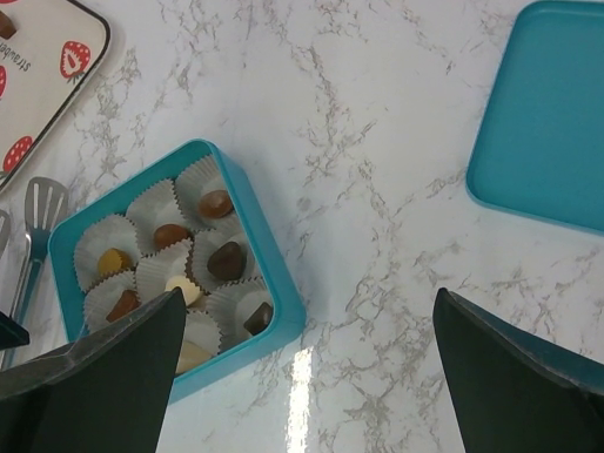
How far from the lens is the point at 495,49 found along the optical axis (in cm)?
39.0

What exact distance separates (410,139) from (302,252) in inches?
5.29

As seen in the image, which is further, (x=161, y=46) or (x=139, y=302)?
(x=161, y=46)

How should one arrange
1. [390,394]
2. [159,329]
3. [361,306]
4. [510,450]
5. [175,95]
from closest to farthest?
[510,450] < [159,329] < [390,394] < [361,306] < [175,95]

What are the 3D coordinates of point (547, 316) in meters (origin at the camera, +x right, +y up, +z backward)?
(0.174, -0.064, -0.318)

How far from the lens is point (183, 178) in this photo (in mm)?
430

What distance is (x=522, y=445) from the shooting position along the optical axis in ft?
0.278

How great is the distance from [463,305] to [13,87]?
660 mm

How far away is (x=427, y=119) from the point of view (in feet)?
1.288

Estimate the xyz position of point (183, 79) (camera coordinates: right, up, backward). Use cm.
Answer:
(-12.8, 15.9, -50.2)

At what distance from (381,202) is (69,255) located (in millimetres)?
297

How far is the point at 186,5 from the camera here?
0.535 metres

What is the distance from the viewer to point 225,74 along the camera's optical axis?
1.589 feet

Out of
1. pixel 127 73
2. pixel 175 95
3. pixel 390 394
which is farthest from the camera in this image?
pixel 127 73

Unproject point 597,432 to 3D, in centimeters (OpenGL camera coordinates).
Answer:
(4.1, -2.9, -6.2)

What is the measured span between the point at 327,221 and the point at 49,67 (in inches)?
16.90

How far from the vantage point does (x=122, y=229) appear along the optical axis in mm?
441

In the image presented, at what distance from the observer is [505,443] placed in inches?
3.64

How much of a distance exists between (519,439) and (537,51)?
14.80 inches

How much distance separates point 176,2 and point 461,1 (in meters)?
0.322

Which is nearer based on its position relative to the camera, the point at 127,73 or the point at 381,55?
the point at 381,55

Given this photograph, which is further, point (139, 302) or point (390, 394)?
point (139, 302)

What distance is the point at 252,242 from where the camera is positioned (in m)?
0.352
